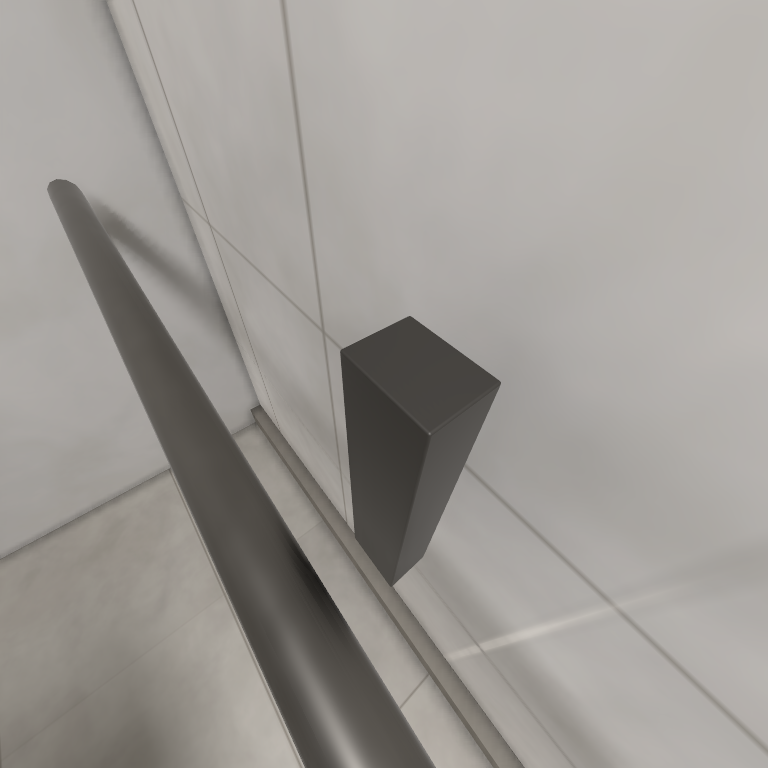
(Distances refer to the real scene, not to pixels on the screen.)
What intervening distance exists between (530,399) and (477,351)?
60 millimetres

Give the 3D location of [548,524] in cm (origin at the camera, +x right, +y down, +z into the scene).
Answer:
(16.3, 13.9, 33.2)

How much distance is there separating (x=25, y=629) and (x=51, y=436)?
0.624 m

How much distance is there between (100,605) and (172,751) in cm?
49.9

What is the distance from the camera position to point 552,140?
181 mm

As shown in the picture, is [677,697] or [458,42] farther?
[677,697]

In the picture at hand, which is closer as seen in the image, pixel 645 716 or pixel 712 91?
pixel 712 91

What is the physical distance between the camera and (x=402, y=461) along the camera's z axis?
21.0cm

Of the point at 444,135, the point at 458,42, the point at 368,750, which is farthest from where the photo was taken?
the point at 444,135

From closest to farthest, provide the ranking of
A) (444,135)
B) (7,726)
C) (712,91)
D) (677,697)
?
(712,91) < (444,135) < (677,697) < (7,726)

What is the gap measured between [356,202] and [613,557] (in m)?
0.400

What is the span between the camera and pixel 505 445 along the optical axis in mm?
328

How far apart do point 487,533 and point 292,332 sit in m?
0.509

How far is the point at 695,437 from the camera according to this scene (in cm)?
19.3

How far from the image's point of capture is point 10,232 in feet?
2.435

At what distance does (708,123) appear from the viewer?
0.446ft

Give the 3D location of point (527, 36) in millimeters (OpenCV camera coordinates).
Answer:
(72, -175, 168)

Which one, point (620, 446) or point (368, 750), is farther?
point (620, 446)

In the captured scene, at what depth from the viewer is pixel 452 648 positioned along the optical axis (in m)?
0.861

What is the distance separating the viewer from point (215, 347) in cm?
124.2

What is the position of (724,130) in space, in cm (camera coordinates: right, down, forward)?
(13.6, -10.1, 13.4)

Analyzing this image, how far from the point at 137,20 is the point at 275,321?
1.761 feet

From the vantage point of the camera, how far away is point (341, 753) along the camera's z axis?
172mm
